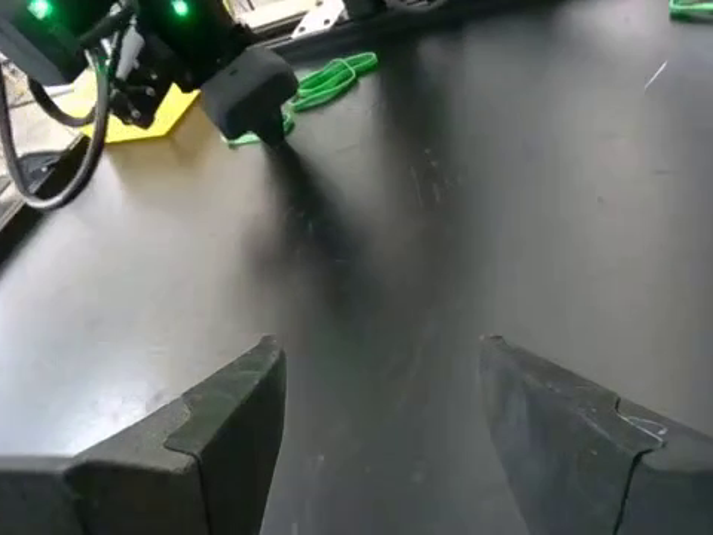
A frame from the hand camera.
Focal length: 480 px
What is the distance between the camera and pixel (268, 290)? Reply in plain English. The camera sees pixel (268, 290) at a depth of 0.308 m.
Pixel (43, 358) and pixel (181, 205): distance? Reply in plain English. As the crow flies, pixel (43, 358) to pixel (181, 205) is 0.161 m.
Please report the distance between the lens and pixel (95, 388). Reply in plain English. The distance from the camera to pixel (95, 388) is 0.309 m.
